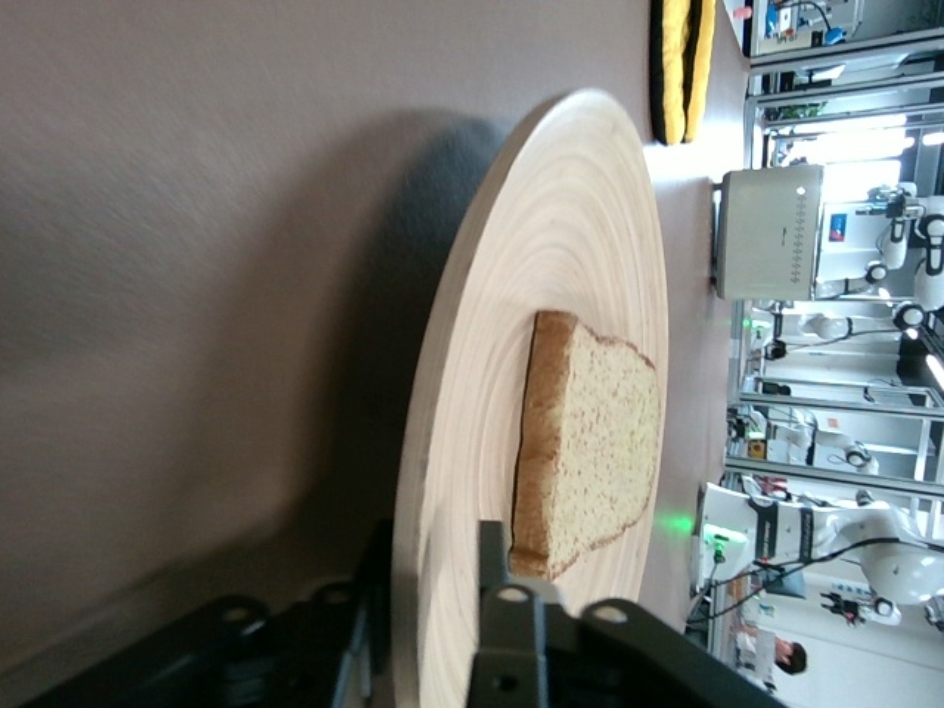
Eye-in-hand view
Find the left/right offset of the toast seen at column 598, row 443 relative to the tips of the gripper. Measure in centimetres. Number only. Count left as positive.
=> -7.1
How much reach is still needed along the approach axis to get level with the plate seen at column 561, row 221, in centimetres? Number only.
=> 8.9
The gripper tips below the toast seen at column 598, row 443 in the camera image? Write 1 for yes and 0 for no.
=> 1
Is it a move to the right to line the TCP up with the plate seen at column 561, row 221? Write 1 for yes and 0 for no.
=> 1
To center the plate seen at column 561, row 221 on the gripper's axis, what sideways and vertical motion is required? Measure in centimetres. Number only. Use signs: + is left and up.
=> -4.6, 11.4
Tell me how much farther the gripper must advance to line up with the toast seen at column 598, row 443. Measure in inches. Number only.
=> 4.9
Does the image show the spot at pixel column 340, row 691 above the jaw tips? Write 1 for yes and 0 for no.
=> 0
